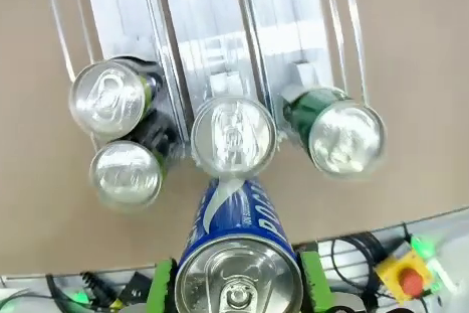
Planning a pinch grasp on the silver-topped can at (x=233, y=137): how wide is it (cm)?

Approximately 5 centimeters

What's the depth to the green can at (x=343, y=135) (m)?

Approximately 0.22 meters

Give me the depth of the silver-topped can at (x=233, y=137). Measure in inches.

Approximately 8 inches

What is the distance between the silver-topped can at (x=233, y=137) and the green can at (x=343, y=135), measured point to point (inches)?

Approximately 3 inches

